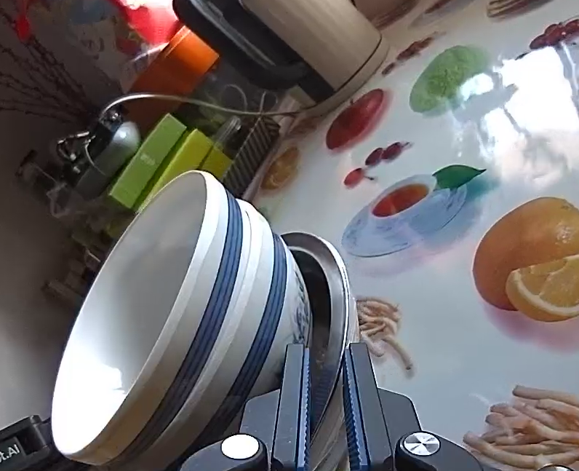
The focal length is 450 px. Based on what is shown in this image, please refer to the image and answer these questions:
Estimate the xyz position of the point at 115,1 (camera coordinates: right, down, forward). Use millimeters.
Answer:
(-291, -383, 623)

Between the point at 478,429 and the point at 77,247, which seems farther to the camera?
the point at 77,247

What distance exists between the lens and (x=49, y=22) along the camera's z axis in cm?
70.3

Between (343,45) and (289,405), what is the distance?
476 millimetres

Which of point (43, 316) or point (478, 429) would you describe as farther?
point (43, 316)

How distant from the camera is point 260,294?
128mm

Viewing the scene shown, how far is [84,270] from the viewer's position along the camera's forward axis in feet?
3.548

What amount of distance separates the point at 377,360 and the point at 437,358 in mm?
41

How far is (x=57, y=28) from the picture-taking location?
0.704 metres

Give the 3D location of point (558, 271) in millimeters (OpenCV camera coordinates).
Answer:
(123, 16, 178)

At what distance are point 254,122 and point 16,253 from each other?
30.35 inches

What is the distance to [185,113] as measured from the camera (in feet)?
2.247

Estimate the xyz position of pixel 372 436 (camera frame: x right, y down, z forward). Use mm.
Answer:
(16, 39, 79)

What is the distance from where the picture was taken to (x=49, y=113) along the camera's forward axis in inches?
36.92

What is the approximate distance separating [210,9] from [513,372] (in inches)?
17.34

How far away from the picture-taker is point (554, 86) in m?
0.244

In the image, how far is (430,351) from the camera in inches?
8.46

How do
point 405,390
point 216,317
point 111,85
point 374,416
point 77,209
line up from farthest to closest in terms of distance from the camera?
point 77,209, point 111,85, point 405,390, point 216,317, point 374,416

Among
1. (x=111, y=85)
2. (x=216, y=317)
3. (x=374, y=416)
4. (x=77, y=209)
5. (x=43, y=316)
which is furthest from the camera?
(x=43, y=316)

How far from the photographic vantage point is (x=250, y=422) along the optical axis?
8.8cm

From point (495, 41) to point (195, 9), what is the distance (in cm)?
29.3

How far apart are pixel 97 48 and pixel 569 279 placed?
0.788 meters
